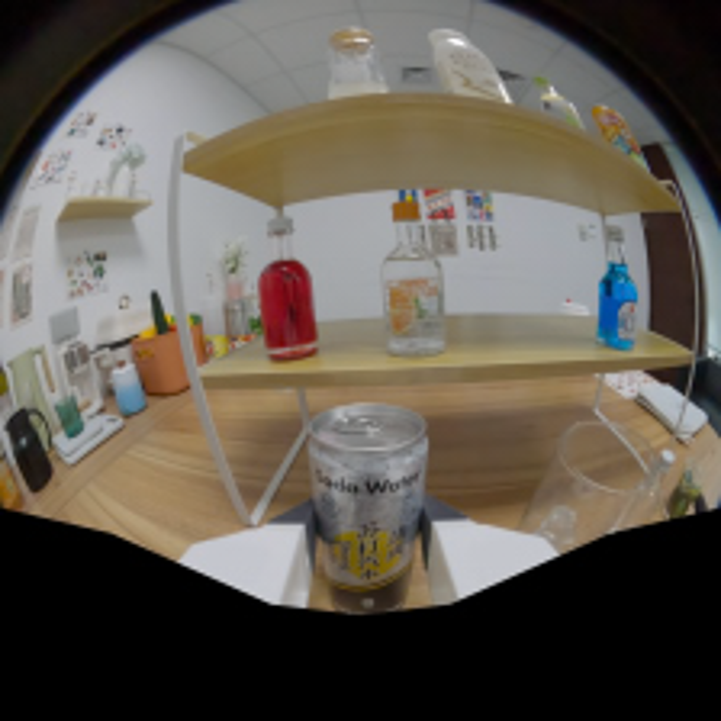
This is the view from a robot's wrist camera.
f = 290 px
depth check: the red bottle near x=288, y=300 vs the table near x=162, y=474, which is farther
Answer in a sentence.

The table is more distant.

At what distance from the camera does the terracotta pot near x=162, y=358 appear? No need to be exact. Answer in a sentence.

It's roughly 0.53m from the lens.

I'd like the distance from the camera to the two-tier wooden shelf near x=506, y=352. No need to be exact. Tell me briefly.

Somewhere near 0.16m.

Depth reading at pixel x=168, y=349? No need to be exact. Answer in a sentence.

Pixel x=168, y=349 sits about 0.54m away.

